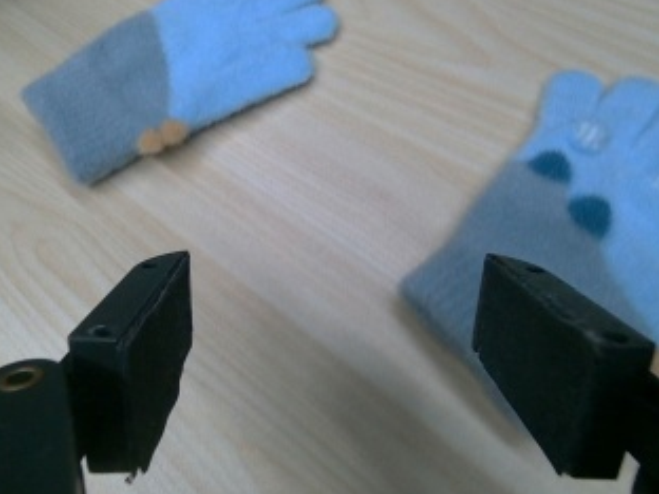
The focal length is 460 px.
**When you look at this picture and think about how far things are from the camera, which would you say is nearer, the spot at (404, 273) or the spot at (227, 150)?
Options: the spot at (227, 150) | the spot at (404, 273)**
the spot at (404, 273)

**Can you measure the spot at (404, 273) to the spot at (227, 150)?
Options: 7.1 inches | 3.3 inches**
3.3 inches

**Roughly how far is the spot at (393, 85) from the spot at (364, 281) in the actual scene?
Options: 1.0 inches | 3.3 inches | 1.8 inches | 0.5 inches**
3.3 inches

